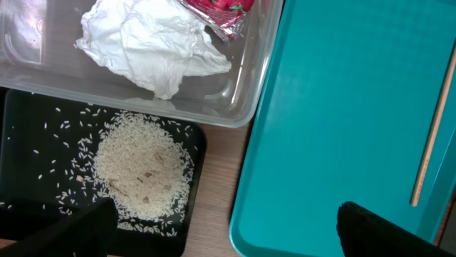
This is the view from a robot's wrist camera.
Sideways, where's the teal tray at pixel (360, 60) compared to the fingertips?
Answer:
Right by 17.5 cm
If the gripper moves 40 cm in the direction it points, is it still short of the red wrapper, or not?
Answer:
No
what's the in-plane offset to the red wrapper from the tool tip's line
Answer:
Left by 0.7 cm / up by 7.4 cm
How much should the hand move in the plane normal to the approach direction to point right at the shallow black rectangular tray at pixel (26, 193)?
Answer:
Left by 27.3 cm / down by 14.0 cm
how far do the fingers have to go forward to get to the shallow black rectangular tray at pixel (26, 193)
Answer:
16.7 cm
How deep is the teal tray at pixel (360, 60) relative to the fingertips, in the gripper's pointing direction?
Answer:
24.5 cm
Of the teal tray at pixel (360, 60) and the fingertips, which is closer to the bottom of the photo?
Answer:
The fingertips
